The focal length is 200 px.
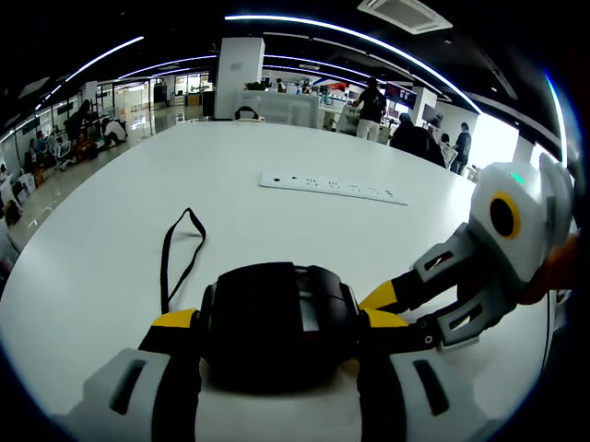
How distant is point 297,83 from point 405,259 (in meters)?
6.496

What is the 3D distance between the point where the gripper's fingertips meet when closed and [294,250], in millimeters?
98

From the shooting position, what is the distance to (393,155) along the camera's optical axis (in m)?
0.700

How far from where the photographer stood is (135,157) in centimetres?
38.0

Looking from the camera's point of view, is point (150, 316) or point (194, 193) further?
point (194, 193)

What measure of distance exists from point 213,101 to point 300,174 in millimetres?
5510

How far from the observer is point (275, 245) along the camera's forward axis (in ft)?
0.689

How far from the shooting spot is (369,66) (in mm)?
4298

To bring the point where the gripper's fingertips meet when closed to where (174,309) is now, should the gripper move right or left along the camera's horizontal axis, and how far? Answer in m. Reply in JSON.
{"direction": "left", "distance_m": 0.099}

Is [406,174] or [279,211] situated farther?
[406,174]

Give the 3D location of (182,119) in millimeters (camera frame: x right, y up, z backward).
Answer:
(-2838, 2748, -4089)

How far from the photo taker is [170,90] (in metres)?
4.094

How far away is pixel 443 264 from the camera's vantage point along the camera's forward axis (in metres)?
0.108

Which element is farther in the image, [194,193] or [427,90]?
[427,90]

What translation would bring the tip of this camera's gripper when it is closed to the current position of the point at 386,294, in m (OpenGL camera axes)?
(0.071, 0.004, -0.011)

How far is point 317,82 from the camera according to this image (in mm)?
5006

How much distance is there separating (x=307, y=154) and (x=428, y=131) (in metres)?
1.236

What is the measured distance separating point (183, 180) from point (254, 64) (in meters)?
5.404

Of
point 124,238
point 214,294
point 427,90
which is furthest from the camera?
point 427,90

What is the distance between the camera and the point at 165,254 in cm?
17.1

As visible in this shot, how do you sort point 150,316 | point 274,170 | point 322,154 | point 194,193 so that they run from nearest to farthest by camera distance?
point 150,316 → point 194,193 → point 274,170 → point 322,154

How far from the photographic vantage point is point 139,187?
0.267 meters

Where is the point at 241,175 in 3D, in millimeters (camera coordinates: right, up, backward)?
(-84, 83, -332)

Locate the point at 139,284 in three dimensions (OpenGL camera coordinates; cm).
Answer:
(-14.3, -5.9, -13.9)

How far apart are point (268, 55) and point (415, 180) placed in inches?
256.81

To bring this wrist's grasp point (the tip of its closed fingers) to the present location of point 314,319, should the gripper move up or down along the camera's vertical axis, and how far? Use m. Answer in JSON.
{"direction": "up", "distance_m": 0.020}

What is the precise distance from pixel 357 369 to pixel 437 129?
477.0cm
